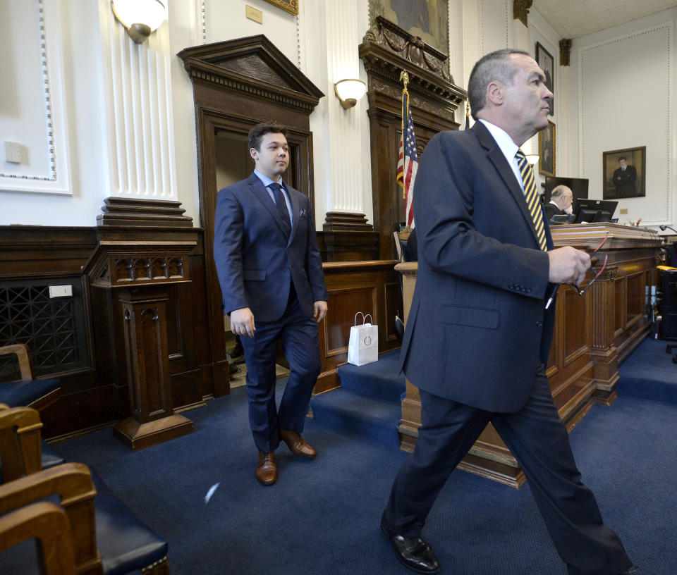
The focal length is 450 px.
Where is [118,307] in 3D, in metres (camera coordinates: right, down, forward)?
(-1.45, 0.13, 2.98)

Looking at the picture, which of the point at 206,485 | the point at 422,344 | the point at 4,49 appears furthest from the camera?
the point at 4,49

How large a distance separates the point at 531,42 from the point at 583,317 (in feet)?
23.8

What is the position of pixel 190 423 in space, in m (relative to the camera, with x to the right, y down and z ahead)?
(-0.93, 0.86, 2.85)

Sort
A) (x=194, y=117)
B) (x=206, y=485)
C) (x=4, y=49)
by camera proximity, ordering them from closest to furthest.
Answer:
(x=206, y=485), (x=4, y=49), (x=194, y=117)

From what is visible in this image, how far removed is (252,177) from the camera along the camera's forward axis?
226cm

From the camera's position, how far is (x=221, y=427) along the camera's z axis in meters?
2.93

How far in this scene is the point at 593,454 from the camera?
235cm

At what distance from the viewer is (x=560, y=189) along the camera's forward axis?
5.25 metres

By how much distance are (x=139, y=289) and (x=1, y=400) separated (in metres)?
0.95

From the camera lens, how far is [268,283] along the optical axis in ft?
7.11

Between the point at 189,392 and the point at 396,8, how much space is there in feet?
15.7

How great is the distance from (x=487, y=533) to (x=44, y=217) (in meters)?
2.90

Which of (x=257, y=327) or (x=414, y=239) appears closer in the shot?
(x=257, y=327)

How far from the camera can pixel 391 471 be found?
226 cm

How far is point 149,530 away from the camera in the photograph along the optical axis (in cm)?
105

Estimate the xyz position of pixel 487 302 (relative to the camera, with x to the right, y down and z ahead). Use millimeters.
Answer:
(396, 40, 1196)

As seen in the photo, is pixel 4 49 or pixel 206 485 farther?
pixel 4 49

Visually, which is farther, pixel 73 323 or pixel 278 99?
pixel 278 99

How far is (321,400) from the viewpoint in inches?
118

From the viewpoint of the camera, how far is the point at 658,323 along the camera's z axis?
4613 millimetres

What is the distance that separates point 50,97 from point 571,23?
989 cm

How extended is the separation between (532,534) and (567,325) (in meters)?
1.44
